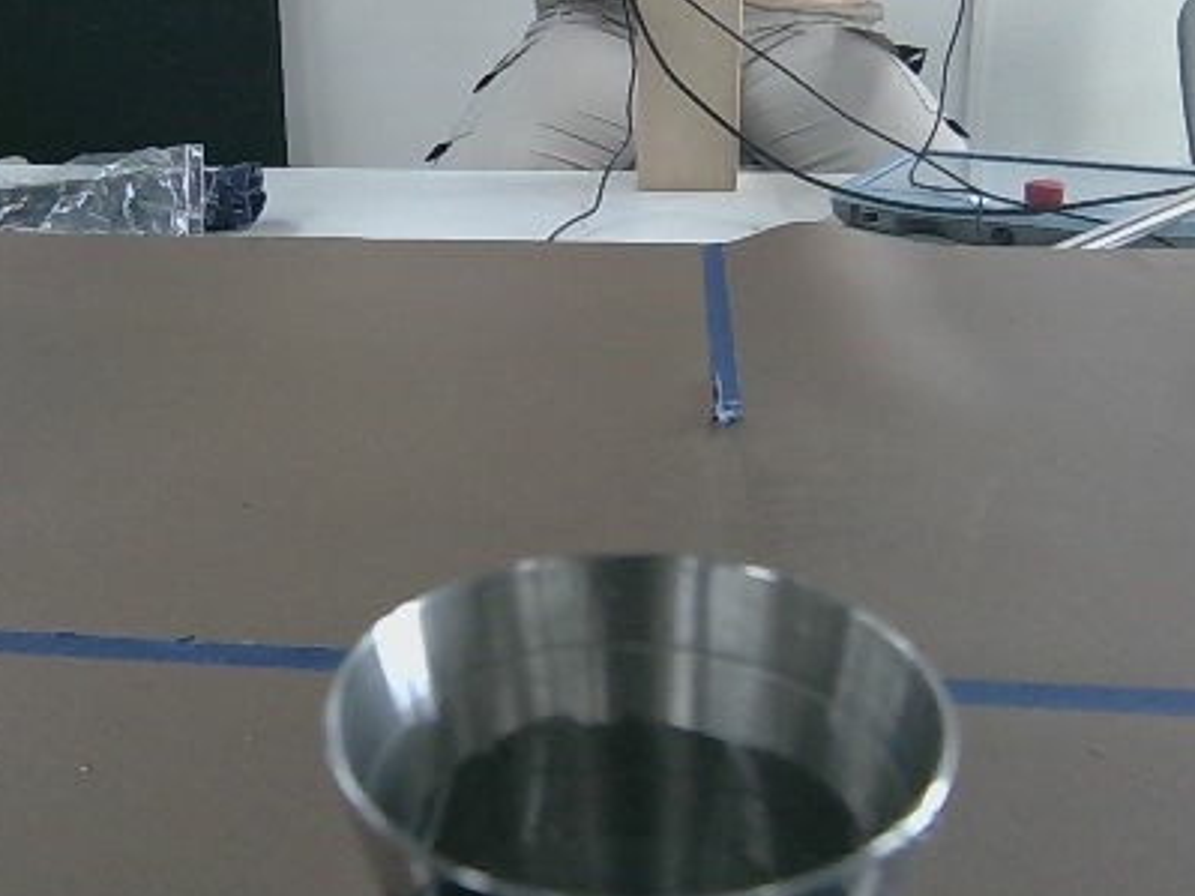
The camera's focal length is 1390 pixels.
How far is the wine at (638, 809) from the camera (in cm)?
11.9
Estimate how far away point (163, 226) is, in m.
1.030
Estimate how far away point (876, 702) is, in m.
0.114
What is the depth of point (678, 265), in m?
0.664
